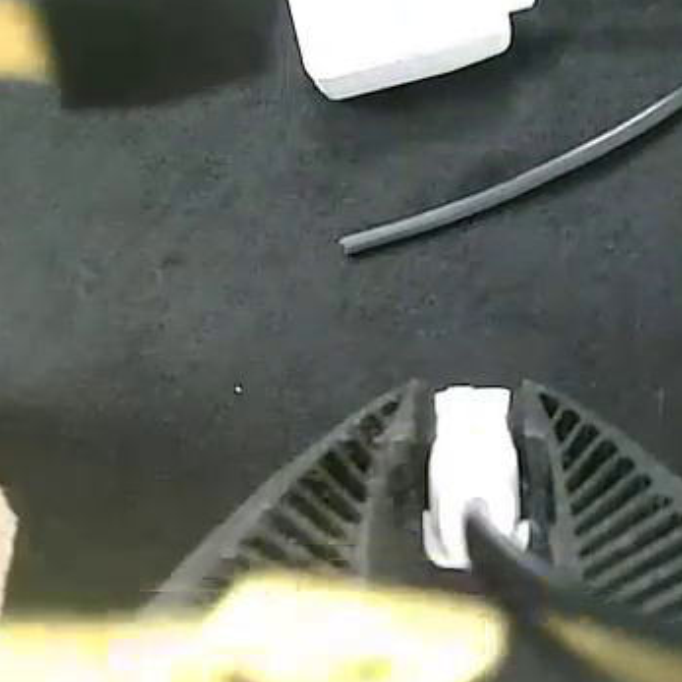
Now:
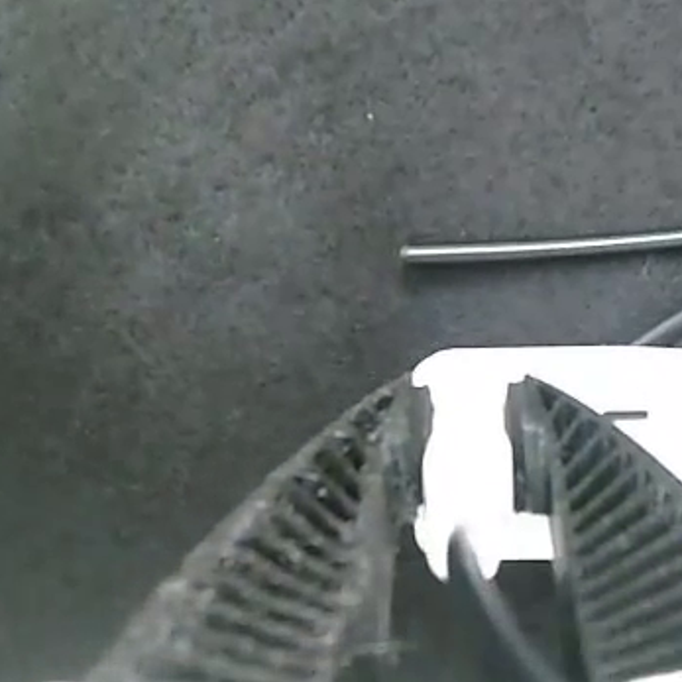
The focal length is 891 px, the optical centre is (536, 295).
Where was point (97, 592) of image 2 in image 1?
[132, 187]
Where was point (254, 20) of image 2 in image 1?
out of view
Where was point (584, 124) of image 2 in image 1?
out of view
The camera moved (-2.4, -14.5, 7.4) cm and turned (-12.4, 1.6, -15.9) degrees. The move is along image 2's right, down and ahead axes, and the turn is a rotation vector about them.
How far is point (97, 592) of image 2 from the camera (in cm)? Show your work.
Match in image 1: (132, 187)
Lens distortion: small
Corrected for the turn = (132, 187) rotated by (12.4, -1.6, 15.9) degrees = (151, -140)
Disparity in y = -140 - 592 = -732 px
Pixels from centre = -140 - 295 = -435 px
Depth = (focal length × move down - pixels from centre × move ahead) / disparity = (891 × (-14.5) - (-435) × 7.4) / (-732) = (-12919.5 - (-3219)) / (-732) = -9700.5 / (-732) = 13.3 cm
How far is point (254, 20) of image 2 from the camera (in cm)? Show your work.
Match in image 1: out of view, so can't triangulate
Depth ≈ 12.8 cm
